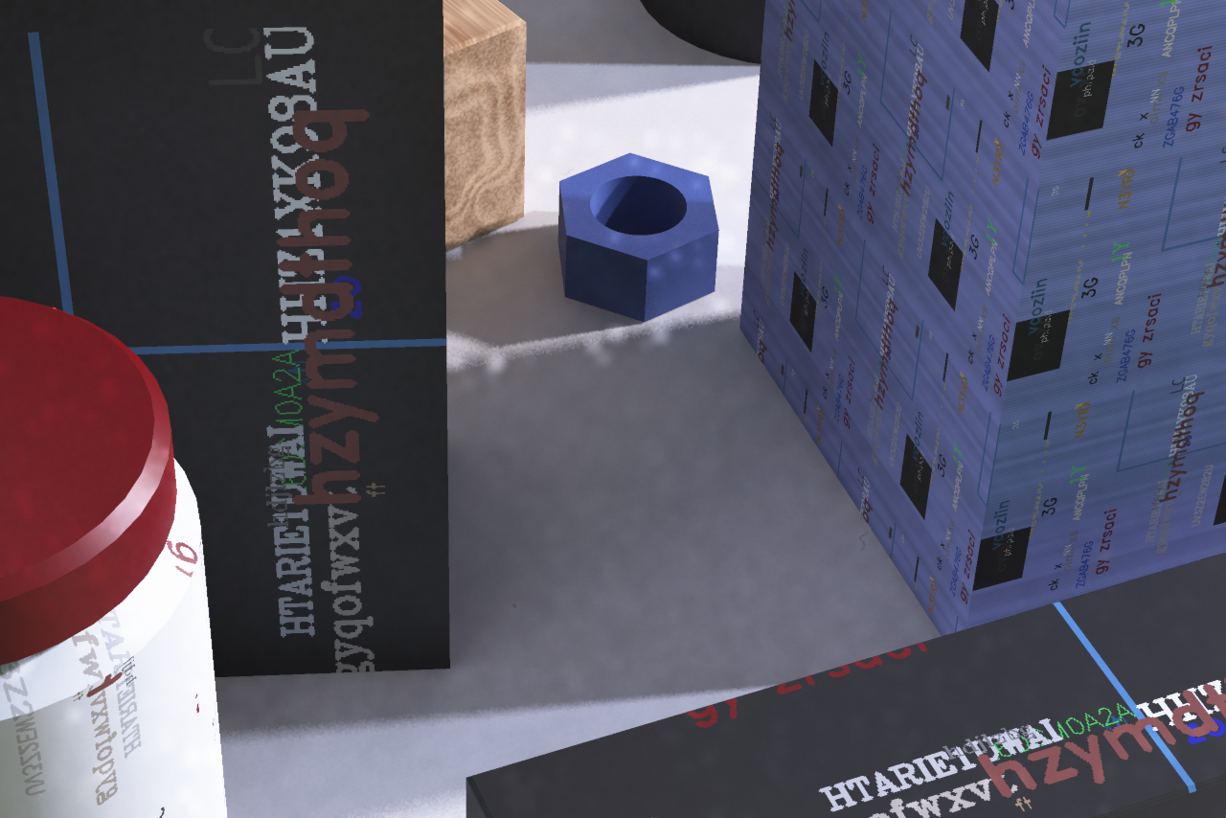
Find the depth of the nut at (637, 237). A rough figure will do. 59 cm
Looking at this photo, what's the depth of the surface at (124, 248)? A rough figure will do. 45 cm
Quick check: how far is the nut at (637, 237) from the surface at (1223, 122)? A rough figure will do. 16 cm
Which object lies further away from the lens, the surface at (676, 693) or the surface at (192, 689)? the surface at (676, 693)
If I'm looking through this camera, how far away is the surface at (1027, 158)? A rough figure will do. 46 cm
i need the depth for the surface at (610, 655)
A rough figure will do. 53 cm
Compute the norm of the vector from the surface at (676, 693) to the surface at (192, 689). A rough figure will do. 15 cm
